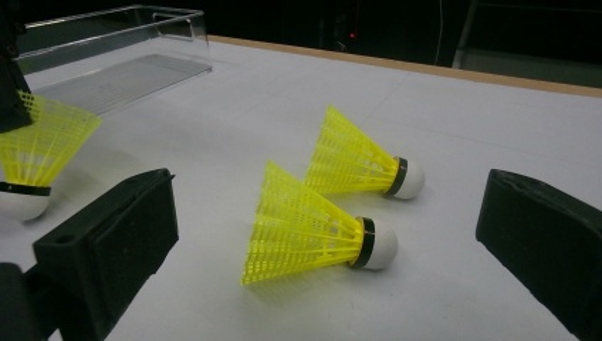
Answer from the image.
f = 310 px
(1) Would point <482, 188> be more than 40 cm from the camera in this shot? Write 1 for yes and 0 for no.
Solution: 0
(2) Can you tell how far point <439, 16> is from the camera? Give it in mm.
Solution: Around 1427 mm.
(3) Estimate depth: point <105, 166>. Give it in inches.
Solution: It's about 10.2 in away.
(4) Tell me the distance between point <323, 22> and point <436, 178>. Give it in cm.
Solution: Around 156.9 cm.
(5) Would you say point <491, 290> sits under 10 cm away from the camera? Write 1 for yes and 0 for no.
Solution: 0
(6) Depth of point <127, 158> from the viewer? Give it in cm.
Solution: Looks like 26.8 cm.
